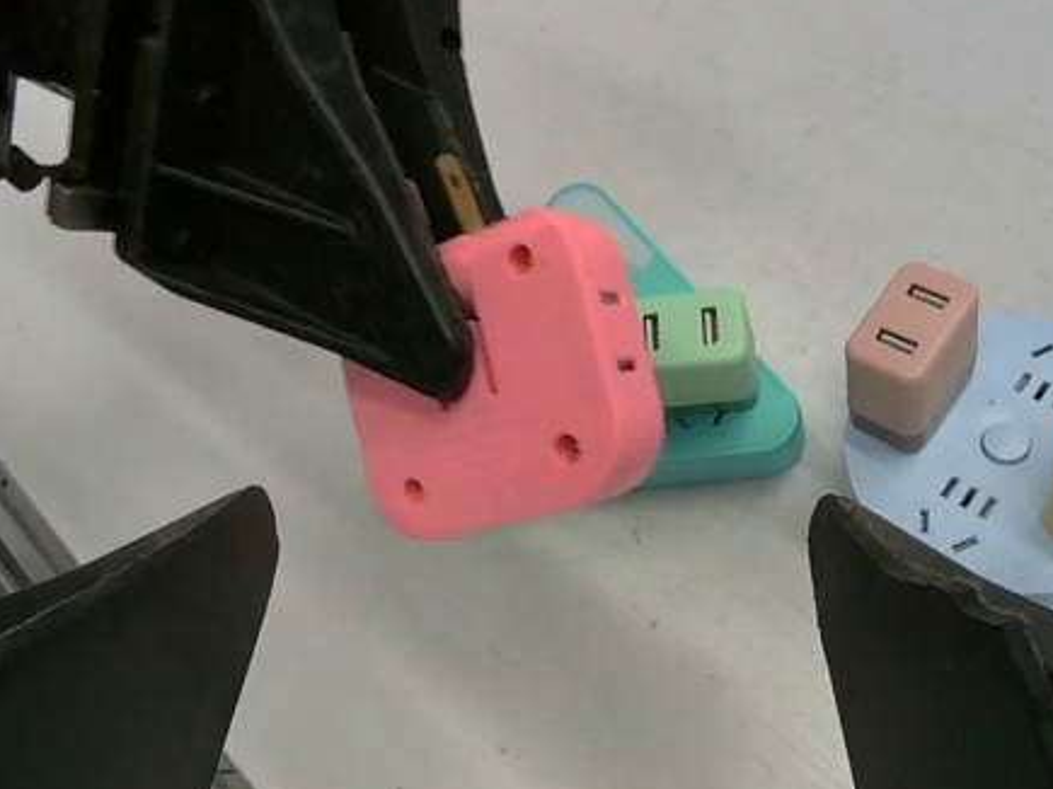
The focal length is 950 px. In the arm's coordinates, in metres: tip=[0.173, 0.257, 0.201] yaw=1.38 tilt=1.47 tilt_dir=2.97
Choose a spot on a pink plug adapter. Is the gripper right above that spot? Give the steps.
Pink plug adapter: pixel (555, 429)
Where the gripper would land: (711, 775)
Gap right in the picture ~ -0.001 m
Gap up in the picture ~ 0.024 m
Picture right, in the arm's axes = (cos(yaw), sin(yaw)) = (cos(1.38), sin(1.38)) = (0.190, 0.982)
Picture up, in the arm's axes = (-sin(yaw), cos(yaw)) = (-0.982, 0.190)
Move = gap right * picture right + gap up * picture up = -0.001 * (0.190, 0.982) + 0.024 * (-0.982, 0.190) = (-0.024, 0.004) m
New position = tip + move = (0.173, 0.257) + (-0.024, 0.004) = (0.149, 0.261) m
Length of the move = sqrt((-0.024)**2 + 0.004**2) = 0.024 m
Lined up (within 0.02 m)? 0.024 >= 0.02, so no
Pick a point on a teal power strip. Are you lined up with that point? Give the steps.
Teal power strip: pixel (715, 446)
Where the gripper would land: (711, 775)
Gap right in the picture ~ 0.013 m
Gap up in the picture ~ 0.099 m
Picture right, in the arm's axes = (cos(yaw), sin(yaw)) = (cos(1.38), sin(1.38)) = (0.190, 0.982)
Picture up, in the arm's axes = (-sin(yaw), cos(yaw)) = (-0.982, 0.190)
Move = gap right * picture right + gap up * picture up = 0.013 * (0.190, 0.982) + 0.099 * (-0.982, 0.190) = (-0.095, 0.032) m
New position = tip + move = (0.173, 0.257) + (-0.095, 0.032) = (0.078, 0.289) m
Length of the move = sqrt((-0.095)**2 + 0.032**2) = 0.100 m
Lined up (within 0.02 m)? 0.100 >= 0.02, so no
